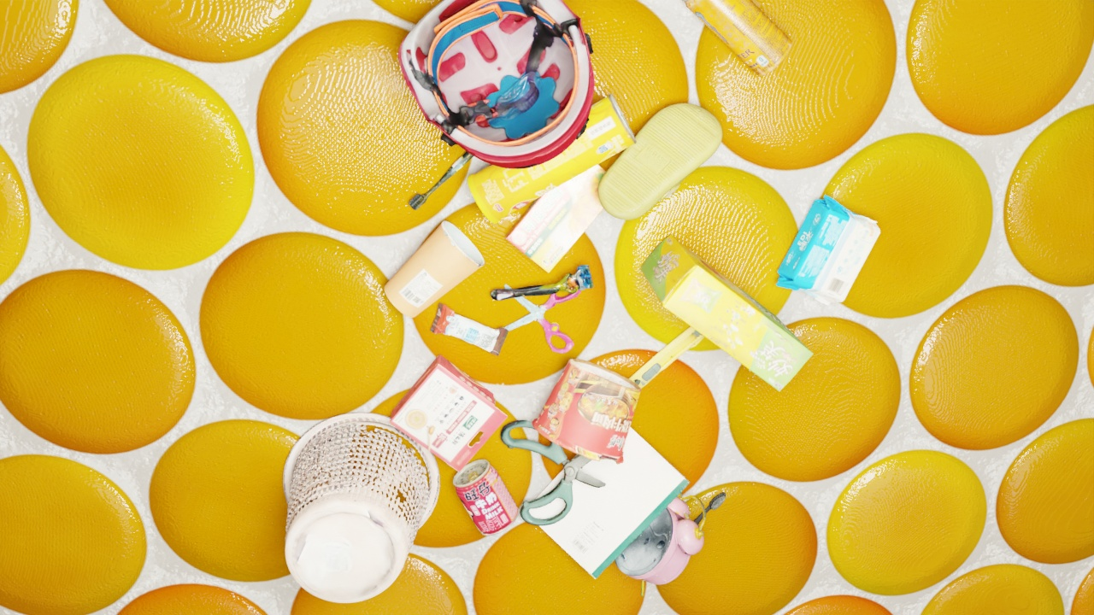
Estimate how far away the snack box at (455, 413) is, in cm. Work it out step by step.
Edges: (412, 387), (485, 442)
Real size parallel to the image plane ≈ 13.1 cm
Size in pixels = √((485 − 412)² + (442 − 387)²) = 91 px
Focal length ≈ 780 px
Distance from the camera = focal length × real size / size in pixels = 780 × 13.1 / 91 = 112.3 cm
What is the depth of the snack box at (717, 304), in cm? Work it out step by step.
Edges: (648, 256), (798, 372)
Real size parallel to the image plane ≈ 25.5 cm
Size in pixels = √((798 − 648)² + (372 − 256)²) = 190 px
Distance from the camera = focal length × real size / size in pixels = 780 × 25.5 / 190 = 104.7 cm
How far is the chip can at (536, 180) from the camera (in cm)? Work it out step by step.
Edges: (477, 205), (624, 119)
Real size parallel to the image plane ≈ 21.7 cm
Size in pixels = √((624 − 477)² + (205 − 119)²) = 170 px
Distance from the camera = focal length × real size / size in pixels = 780 × 21.7 / 170 = 99.6 cm
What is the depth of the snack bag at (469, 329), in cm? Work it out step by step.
Edges: (435, 316), (503, 343)
Real size parallel to the image plane ≈ 10.2 cm
Size in pixels = √((503 − 435)² + (343 − 316)²) = 73 px
Distance from the camera = focal length × real size / size in pixels = 780 × 10.2 / 73 = 109.0 cm
